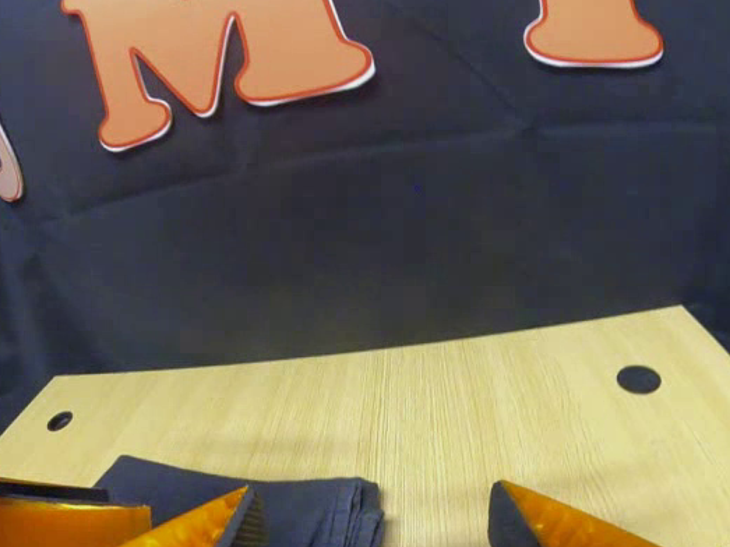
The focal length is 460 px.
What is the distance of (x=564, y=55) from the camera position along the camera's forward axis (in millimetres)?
372

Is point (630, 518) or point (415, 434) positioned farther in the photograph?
point (415, 434)

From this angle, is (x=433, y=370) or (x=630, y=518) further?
(x=433, y=370)

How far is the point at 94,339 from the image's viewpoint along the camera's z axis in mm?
748

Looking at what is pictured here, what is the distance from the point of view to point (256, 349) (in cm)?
68.2

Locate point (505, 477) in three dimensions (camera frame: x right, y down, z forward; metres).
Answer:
(0.135, 0.217, 0.367)

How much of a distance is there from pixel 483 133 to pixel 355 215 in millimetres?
184

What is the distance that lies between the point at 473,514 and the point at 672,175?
46.3 centimetres

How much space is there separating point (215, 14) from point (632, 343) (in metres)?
0.67

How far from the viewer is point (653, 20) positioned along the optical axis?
1.059 ft

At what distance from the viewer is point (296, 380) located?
1.993ft

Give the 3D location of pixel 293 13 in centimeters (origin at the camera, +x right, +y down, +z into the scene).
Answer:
(-7.3, -31.1, 39.2)

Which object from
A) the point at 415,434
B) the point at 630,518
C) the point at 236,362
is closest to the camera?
the point at 630,518

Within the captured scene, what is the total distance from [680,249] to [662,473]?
31.8cm

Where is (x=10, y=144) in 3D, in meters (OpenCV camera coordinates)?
(-0.574, -0.256, 0.532)

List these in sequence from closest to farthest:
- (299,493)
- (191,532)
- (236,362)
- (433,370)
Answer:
(191,532), (299,493), (433,370), (236,362)

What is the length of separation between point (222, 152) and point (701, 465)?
2.124 ft

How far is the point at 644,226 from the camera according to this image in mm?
465

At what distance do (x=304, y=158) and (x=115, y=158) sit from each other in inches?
10.77

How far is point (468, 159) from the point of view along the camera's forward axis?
18.22 inches

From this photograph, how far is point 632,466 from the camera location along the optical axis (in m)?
0.33

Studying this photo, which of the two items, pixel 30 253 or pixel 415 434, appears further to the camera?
pixel 30 253

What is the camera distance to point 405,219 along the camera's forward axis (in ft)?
1.70
